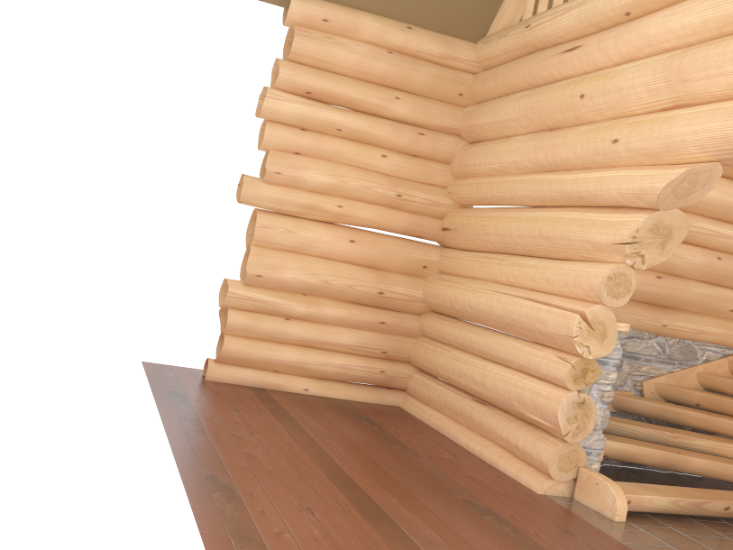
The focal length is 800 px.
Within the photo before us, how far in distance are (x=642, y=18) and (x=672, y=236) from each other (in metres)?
1.85

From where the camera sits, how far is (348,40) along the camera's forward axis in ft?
29.3

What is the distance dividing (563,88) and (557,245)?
1.46 metres

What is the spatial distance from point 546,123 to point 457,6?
2.22m

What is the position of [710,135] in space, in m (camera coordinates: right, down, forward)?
(2.36, -0.96, 5.55)

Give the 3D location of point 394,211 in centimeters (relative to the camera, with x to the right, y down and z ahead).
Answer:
(33, -74, 936)

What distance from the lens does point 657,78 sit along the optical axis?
20.3ft

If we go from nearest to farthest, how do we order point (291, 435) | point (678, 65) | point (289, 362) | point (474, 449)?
point (678, 65) → point (291, 435) → point (474, 449) → point (289, 362)

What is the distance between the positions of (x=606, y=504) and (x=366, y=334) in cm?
369

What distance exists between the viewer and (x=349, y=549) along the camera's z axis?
14.9 feet

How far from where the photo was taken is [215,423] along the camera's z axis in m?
6.89

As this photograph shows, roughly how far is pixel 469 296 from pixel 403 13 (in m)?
3.37

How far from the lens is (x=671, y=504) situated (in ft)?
21.6

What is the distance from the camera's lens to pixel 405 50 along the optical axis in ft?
30.0

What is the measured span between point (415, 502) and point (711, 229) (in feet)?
15.6

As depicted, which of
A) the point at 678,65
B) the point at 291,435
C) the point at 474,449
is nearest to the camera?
the point at 678,65

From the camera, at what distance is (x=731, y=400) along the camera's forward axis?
818 centimetres

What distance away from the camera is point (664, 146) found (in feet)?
19.6

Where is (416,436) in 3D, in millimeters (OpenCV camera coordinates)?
(489, 1601, 7967)

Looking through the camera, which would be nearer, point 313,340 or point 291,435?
point 291,435

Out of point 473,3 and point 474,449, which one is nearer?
point 474,449

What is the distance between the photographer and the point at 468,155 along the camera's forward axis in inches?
357

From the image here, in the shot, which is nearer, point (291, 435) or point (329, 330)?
point (291, 435)
